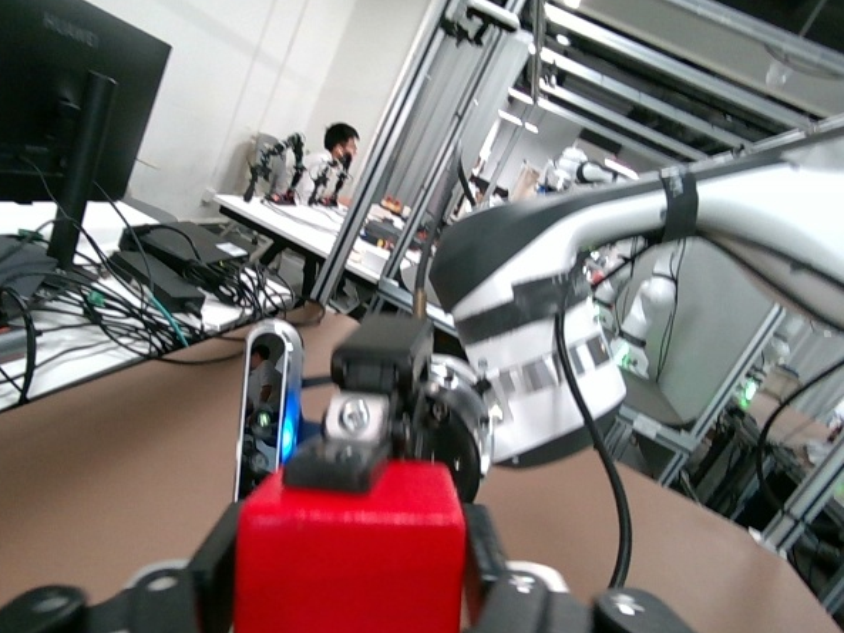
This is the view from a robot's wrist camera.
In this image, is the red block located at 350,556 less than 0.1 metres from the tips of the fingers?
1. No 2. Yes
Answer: 2.
